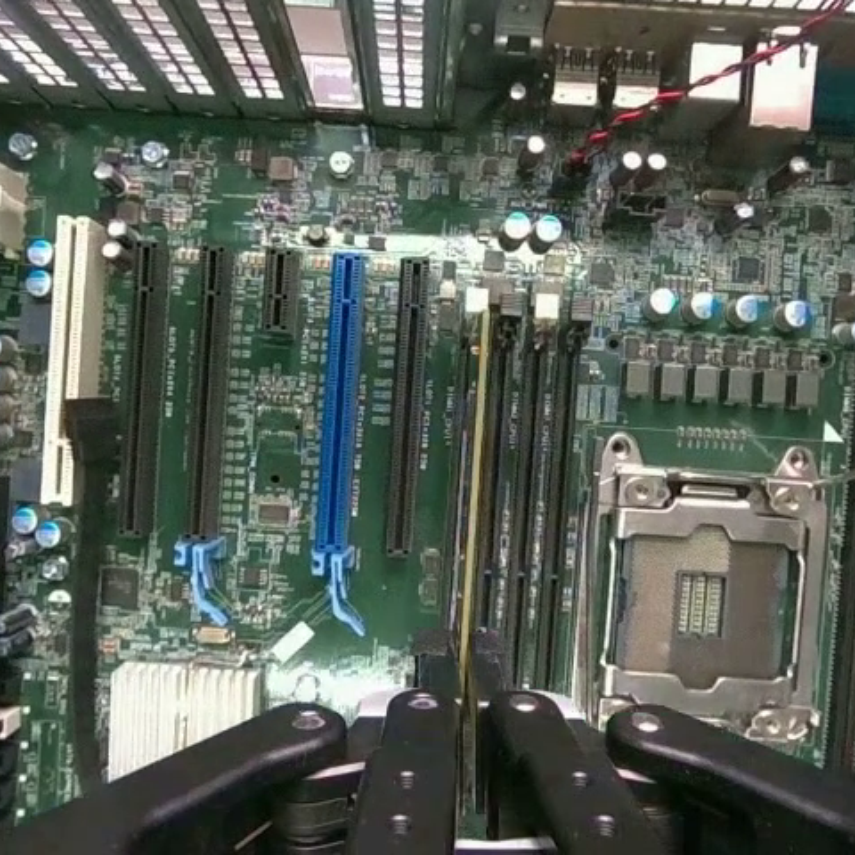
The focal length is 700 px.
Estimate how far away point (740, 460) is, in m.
0.220
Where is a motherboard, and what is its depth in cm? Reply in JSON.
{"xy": [433, 383], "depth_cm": 22.0}
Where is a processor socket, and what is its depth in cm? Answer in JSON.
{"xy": [713, 556], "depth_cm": 21.8}
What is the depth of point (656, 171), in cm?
20.9
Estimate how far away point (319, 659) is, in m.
0.222
